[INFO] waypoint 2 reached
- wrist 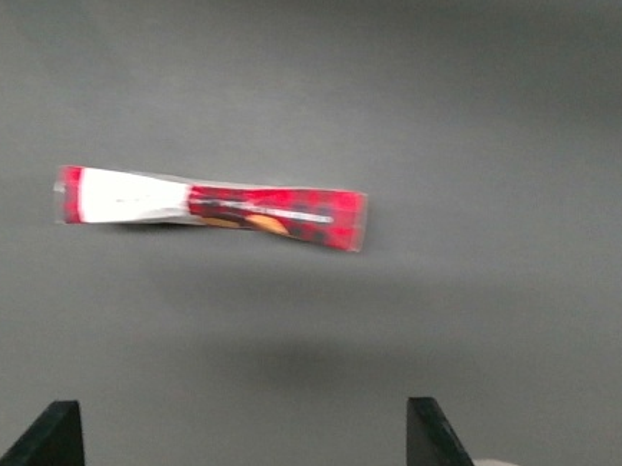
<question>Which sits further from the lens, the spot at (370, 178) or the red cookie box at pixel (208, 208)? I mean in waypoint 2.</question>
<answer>Checking the red cookie box at pixel (208, 208) against the spot at (370, 178), the farther from the camera turns out to be the spot at (370, 178).</answer>
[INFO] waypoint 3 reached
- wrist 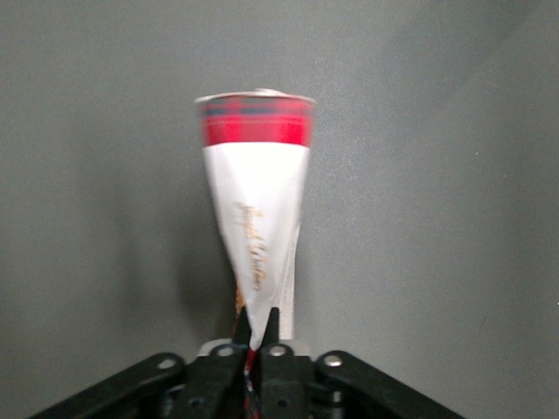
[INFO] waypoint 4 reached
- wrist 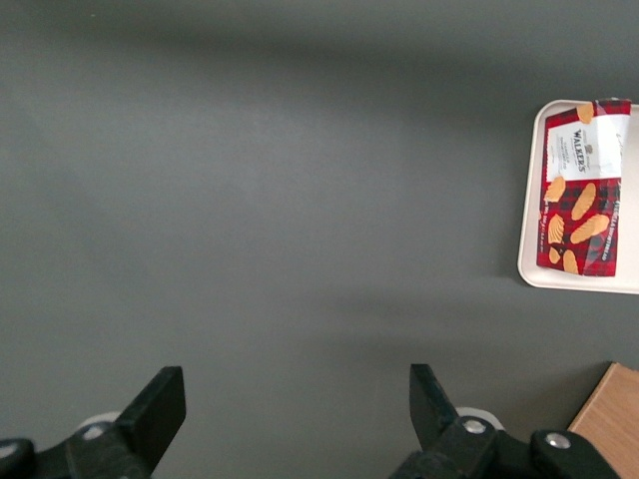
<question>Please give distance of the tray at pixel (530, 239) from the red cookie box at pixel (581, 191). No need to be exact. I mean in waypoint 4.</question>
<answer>The direct distance between the tray at pixel (530, 239) and the red cookie box at pixel (581, 191) works out to 10 cm.</answer>
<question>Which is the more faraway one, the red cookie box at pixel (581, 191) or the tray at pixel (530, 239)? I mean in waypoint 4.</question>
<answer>Of the red cookie box at pixel (581, 191) and the tray at pixel (530, 239), the one farther from the camera is the tray.</answer>
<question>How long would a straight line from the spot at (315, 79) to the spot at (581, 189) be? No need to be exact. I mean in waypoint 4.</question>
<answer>A string stretched from the spot at (315, 79) to the spot at (581, 189) would measure 38 cm.</answer>
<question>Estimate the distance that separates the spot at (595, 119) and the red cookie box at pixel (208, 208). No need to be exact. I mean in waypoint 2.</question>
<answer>Taking depth into account, the spot at (595, 119) and the red cookie box at pixel (208, 208) are 34 cm apart.</answer>
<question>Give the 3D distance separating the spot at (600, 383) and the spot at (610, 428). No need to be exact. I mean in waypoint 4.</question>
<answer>The segment joining the spot at (600, 383) and the spot at (610, 428) has a length of 7 cm.</answer>
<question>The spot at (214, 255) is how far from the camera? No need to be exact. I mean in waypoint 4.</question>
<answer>The distance from the camera to the spot at (214, 255) is 57 cm.</answer>
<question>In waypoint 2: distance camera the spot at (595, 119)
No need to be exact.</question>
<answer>The estimated depth of the spot at (595, 119) from the camera is 49 cm.</answer>
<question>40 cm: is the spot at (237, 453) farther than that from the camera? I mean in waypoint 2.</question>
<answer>Yes.</answer>
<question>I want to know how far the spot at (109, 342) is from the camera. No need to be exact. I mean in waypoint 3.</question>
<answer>From the lens, the spot at (109, 342) is about 23 cm away.</answer>
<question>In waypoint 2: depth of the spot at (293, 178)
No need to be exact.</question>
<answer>The spot at (293, 178) appears at a camera distance of 49 cm.</answer>
